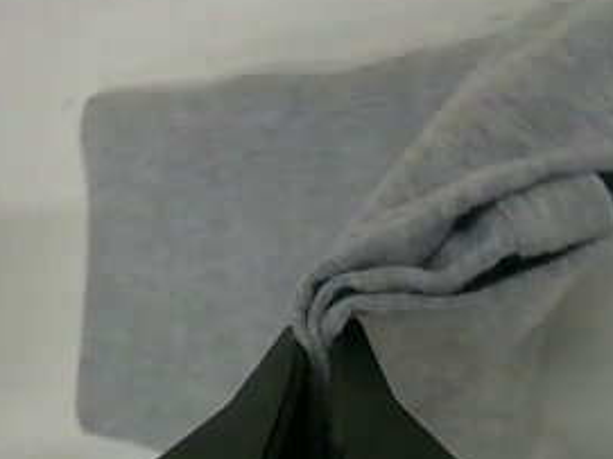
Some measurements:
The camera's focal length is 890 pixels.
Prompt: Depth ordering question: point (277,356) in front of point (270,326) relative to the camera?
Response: yep

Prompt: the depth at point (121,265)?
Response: 408 mm

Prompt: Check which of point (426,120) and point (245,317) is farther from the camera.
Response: point (245,317)

